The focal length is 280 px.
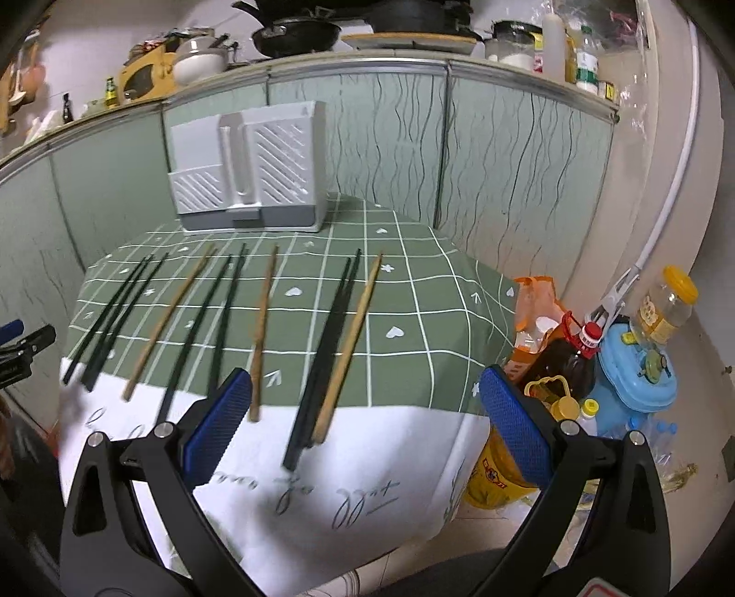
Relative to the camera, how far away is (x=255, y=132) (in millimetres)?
300

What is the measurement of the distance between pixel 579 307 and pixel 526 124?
50.0 cm

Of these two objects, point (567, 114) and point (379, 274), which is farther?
point (567, 114)

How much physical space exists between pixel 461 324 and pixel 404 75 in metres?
0.572

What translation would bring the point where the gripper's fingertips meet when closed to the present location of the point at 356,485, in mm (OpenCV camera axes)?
(-6, 80, 13)

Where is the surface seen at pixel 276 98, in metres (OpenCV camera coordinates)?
(-0.228, -0.504, 0.578)

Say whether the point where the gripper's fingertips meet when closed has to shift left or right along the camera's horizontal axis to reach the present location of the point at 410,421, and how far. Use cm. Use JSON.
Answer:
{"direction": "right", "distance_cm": 3.1}

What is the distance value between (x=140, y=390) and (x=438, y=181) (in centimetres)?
68.3

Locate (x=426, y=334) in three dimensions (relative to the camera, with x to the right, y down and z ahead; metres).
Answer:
(0.055, 0.036, 0.241)

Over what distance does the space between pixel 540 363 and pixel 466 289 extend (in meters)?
0.340

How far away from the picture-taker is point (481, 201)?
2.030 feet

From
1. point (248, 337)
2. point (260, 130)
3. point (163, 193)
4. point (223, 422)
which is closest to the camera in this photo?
point (223, 422)

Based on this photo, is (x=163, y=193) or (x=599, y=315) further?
(x=163, y=193)

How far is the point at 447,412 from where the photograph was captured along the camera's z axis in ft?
0.678

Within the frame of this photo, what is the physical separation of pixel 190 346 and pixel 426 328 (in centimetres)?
21.4

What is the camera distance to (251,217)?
1.210 feet

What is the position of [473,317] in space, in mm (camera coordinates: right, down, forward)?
(108, 24, 264)

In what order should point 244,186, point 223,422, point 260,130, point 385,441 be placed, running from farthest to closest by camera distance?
point 244,186
point 260,130
point 385,441
point 223,422

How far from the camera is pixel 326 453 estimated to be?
156mm

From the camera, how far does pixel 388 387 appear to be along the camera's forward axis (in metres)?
0.198

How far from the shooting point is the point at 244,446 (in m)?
0.154

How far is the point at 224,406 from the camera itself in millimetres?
83

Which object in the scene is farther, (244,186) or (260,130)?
(244,186)

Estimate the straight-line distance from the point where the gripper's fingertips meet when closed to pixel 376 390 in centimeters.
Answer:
7.6

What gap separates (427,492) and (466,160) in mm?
634

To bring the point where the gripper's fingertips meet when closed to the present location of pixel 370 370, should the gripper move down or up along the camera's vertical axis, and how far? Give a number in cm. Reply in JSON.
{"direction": "down", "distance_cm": 2.2}

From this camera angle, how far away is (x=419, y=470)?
18.1 cm
